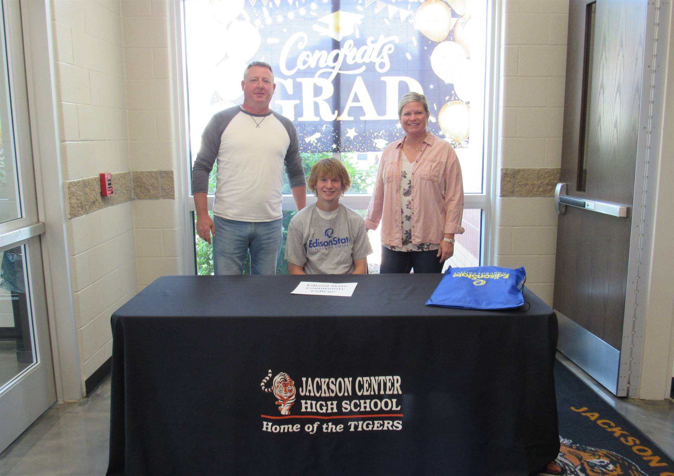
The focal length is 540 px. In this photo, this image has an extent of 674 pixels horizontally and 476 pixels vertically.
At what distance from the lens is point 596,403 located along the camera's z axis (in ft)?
8.42

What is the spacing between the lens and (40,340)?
2510 millimetres

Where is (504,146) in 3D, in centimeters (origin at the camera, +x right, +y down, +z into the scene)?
(101, -55, 327)

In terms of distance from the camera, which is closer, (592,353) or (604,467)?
(604,467)

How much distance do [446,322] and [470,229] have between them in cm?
193

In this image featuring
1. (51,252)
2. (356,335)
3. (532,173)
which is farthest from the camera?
(532,173)

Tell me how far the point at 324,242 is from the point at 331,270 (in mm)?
137

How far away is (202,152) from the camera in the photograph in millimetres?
2832

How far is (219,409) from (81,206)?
1.38 metres

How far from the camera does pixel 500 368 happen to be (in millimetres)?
1819

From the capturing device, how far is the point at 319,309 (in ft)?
6.04

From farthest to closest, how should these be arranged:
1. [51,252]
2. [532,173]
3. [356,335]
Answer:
[532,173]
[51,252]
[356,335]

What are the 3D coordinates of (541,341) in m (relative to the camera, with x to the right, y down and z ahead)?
(0.68, 0.35, 1.80)

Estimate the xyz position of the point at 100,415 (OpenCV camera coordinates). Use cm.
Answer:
(-110, 83, 252)

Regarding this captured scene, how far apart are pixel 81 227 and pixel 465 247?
92.6 inches

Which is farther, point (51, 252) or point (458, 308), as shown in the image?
point (51, 252)

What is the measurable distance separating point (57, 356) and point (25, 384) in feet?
0.78

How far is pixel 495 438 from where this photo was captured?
1.86 meters

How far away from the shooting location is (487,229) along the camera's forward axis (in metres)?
3.51

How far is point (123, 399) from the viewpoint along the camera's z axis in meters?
1.87

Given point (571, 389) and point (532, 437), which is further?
point (571, 389)

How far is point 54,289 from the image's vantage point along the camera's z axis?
8.36 ft

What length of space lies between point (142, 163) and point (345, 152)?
1.25 m
